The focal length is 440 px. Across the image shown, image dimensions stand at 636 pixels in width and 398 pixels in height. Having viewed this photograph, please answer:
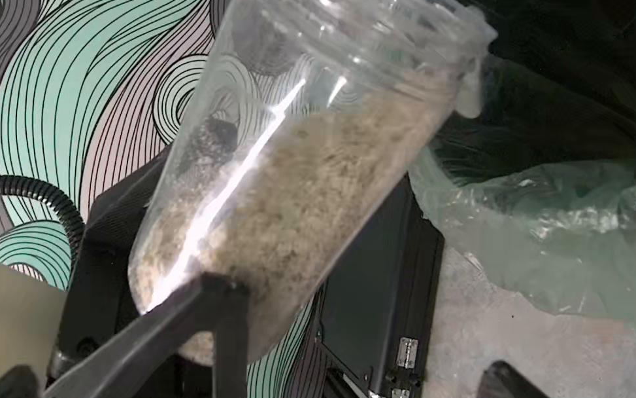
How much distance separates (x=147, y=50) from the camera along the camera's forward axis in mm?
662

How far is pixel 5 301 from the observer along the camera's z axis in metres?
0.157

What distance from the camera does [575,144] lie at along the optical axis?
0.276 metres

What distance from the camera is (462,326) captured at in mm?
550

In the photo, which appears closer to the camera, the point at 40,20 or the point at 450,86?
the point at 450,86

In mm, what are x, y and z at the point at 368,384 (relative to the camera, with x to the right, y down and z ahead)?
(55, 208, 592)

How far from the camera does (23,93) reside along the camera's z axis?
602 mm

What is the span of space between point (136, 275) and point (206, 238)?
0.123ft

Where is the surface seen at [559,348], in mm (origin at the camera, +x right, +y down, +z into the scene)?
(203, 116, 442)

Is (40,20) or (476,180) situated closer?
(476,180)

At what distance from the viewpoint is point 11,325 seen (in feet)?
0.513

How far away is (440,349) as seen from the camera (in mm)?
577

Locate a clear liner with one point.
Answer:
(627, 250)

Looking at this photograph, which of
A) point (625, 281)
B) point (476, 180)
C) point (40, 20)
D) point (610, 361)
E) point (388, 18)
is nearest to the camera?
point (388, 18)

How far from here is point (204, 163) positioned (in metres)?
0.123

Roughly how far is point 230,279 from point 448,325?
492 millimetres

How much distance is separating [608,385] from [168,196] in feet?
1.303

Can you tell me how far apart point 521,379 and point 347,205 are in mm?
50
